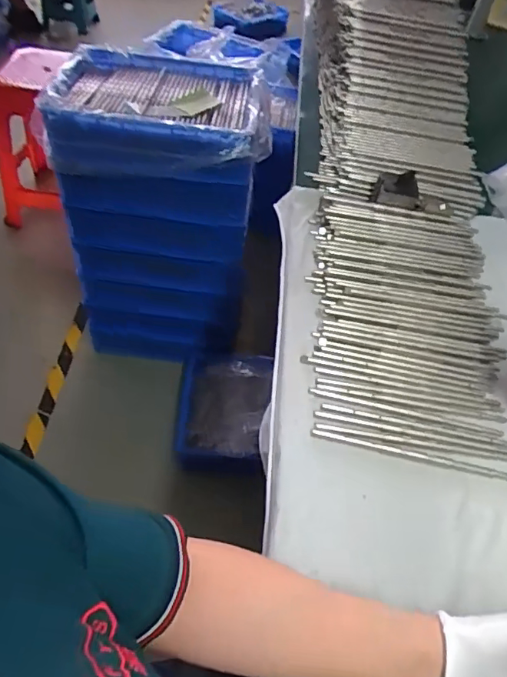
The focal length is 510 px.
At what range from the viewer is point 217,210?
1077mm

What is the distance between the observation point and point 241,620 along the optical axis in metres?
0.376

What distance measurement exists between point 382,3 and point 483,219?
0.510m

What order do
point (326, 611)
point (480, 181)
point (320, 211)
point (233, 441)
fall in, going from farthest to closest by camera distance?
point (233, 441) > point (480, 181) > point (320, 211) > point (326, 611)

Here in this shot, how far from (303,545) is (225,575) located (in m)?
0.091

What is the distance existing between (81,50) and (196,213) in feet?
1.416

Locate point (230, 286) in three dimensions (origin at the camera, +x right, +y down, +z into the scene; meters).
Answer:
(-0.057, -0.126, 1.241)

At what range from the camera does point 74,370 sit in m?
1.474

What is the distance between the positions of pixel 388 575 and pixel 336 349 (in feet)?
0.835

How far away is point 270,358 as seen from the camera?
1319mm

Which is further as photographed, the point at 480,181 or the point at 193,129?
the point at 193,129

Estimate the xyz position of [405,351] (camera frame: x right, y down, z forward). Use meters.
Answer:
(0.185, 0.015, 0.616)

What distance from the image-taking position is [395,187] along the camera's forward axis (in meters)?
0.742

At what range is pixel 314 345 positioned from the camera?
607 millimetres

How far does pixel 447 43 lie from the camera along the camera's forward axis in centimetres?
98.6

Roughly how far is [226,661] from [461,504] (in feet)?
0.868

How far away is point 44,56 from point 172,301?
3.038ft

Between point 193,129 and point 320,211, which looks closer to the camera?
point 320,211

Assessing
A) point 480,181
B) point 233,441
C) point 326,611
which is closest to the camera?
point 326,611

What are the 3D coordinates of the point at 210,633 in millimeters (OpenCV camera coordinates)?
(-32, 216, 372)

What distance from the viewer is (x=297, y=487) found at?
48.8cm

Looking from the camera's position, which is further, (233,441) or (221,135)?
(233,441)

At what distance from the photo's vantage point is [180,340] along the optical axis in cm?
137.5
